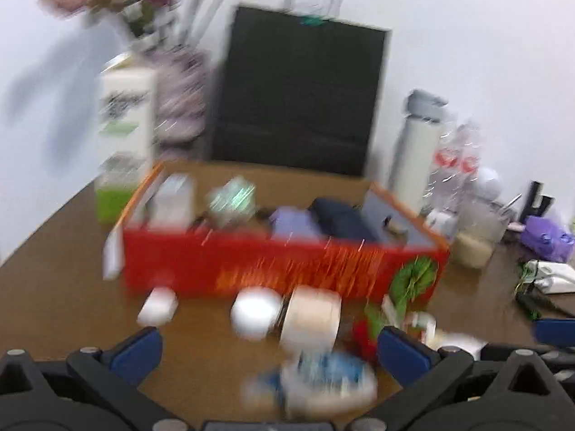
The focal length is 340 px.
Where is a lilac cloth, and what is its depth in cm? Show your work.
Pixel: (289, 222)
Endpoints: (270, 221), (317, 224)
Apparent span = sqrt((317 - 270)^2 + (224 - 221)^2) = 47 px
Real span: about 6.6 cm
Depth = focal length * real span / apparent span = 340 * 6.6 / 47 = 47.7 cm
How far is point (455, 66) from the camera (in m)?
0.564
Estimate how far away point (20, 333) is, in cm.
22.3
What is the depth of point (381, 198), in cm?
47.5
